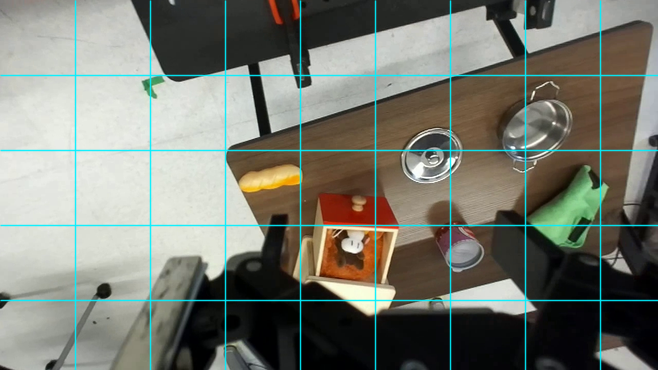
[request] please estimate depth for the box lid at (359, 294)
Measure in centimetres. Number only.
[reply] 60.9
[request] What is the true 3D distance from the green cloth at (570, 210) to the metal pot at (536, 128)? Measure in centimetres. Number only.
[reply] 15.6
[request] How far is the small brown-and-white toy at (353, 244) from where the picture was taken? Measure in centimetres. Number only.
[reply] 60.5
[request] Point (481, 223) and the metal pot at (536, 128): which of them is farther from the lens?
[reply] point (481, 223)
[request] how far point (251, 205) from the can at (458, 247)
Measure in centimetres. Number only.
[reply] 35.2
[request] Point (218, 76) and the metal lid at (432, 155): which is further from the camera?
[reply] point (218, 76)
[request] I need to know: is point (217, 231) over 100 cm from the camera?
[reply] Yes
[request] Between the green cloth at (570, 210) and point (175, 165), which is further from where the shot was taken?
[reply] point (175, 165)
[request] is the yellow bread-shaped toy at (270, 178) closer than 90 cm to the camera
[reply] Yes
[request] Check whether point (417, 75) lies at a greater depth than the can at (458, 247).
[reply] Yes
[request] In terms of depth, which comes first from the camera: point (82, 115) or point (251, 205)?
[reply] point (251, 205)
